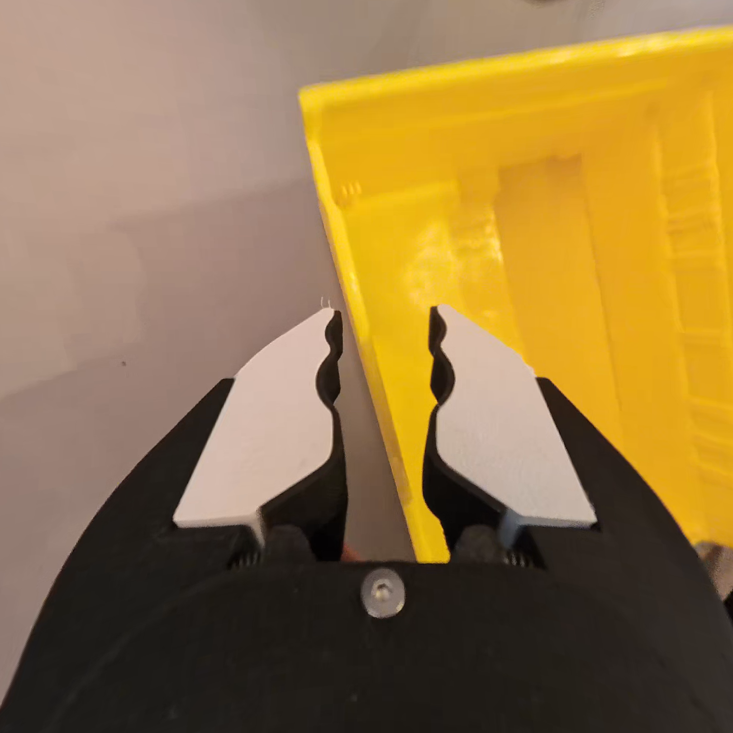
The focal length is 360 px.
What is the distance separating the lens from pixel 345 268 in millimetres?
126

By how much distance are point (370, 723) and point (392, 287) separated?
0.204 m

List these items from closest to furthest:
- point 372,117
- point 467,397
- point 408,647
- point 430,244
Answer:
1. point 408,647
2. point 467,397
3. point 372,117
4. point 430,244

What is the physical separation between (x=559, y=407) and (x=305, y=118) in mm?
116

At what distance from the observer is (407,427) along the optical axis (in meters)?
0.242

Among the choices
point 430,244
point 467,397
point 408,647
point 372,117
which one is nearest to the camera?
point 408,647

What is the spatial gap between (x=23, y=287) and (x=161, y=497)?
0.648 ft

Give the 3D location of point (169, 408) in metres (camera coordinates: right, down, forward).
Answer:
(-0.111, 0.022, 0.219)

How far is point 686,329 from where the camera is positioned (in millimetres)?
208

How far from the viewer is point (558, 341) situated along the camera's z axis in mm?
254

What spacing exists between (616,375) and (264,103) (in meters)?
0.296

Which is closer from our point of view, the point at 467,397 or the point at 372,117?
the point at 467,397

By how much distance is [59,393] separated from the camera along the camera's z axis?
0.207 m

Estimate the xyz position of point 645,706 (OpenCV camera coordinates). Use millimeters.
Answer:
(31, 37, 41)

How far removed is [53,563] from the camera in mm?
223

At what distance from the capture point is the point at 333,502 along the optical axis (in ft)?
0.257

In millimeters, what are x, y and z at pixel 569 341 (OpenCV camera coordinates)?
(149, -20, 256)

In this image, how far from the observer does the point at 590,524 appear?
0.061m

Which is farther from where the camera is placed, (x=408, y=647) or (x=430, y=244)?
(x=430, y=244)

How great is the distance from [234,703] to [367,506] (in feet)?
0.710

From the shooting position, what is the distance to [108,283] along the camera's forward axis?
0.659 feet

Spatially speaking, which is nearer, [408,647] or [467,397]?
[408,647]

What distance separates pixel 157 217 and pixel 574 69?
0.208 meters
